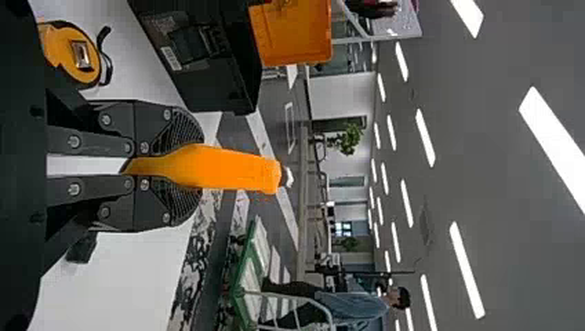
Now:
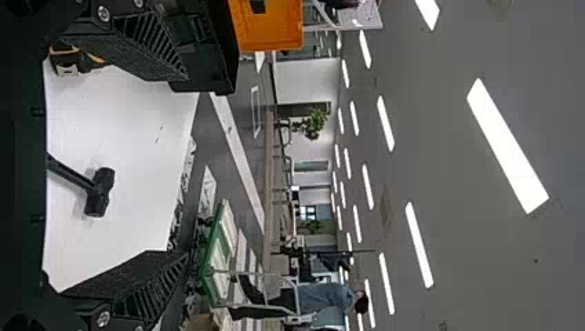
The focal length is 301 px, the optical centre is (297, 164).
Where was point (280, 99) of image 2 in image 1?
[315, 115]
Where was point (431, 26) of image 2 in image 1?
[474, 33]
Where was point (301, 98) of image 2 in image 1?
[336, 113]
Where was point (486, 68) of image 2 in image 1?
[541, 75]
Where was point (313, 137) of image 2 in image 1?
[349, 152]
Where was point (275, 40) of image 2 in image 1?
[301, 52]
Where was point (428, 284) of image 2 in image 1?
[478, 315]
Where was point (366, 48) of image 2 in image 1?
[402, 60]
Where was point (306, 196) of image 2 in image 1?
[342, 212]
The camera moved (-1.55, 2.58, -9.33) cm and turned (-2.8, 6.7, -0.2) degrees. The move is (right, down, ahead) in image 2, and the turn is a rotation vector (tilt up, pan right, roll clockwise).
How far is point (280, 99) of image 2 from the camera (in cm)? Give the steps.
In image 1: (315, 115)
Lens distortion: small
Corrected for the turn = (315, 115) rotated by (2.8, -6.7, 0.2) degrees = (280, 100)
Parallax in y = 100 - 99 = 1 px, too small to triangulate
Depth ~ 1073.4 cm
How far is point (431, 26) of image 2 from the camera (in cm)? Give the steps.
In image 1: (474, 33)
Lens distortion: small
Corrected for the turn = (474, 33) rotated by (2.8, -6.7, 0.2) degrees = (433, 24)
Parallax in x = 433 - 431 = 2 px, too small to triangulate
Depth ~ 381.4 cm
